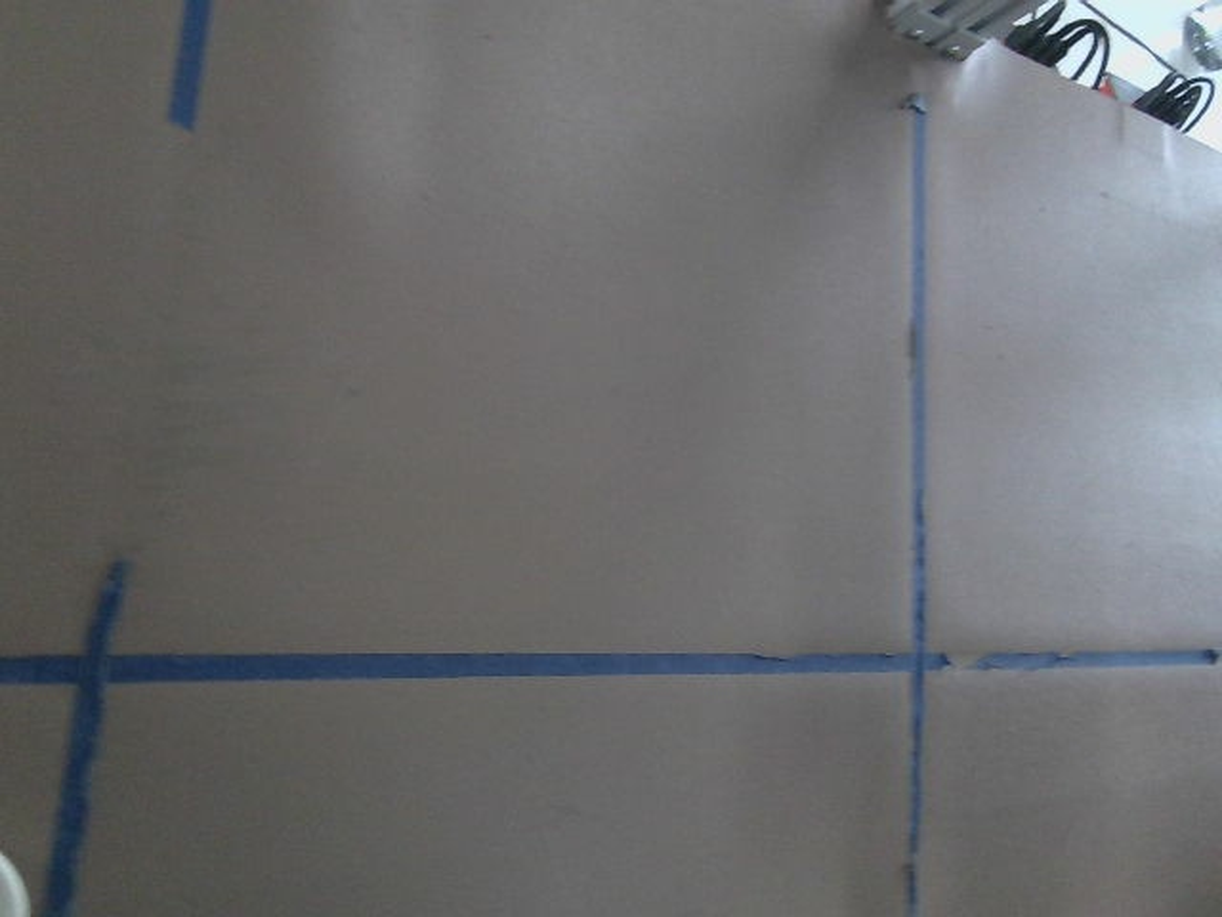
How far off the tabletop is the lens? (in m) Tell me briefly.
It's 0.357 m up.
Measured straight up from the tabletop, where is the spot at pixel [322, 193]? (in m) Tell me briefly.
Its height is 0.000 m.
